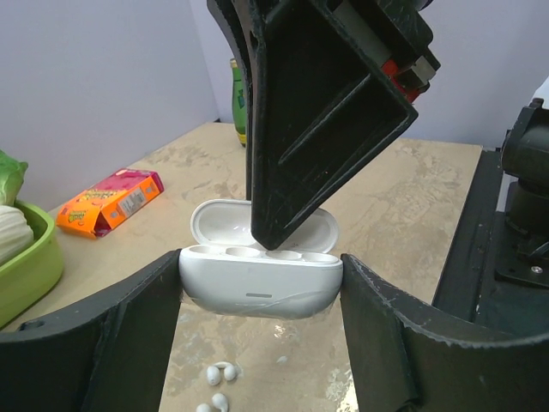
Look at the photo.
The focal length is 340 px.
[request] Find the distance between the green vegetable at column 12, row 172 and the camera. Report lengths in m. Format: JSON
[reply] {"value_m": 0.506}
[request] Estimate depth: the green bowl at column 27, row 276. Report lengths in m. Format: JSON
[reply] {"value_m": 0.417}
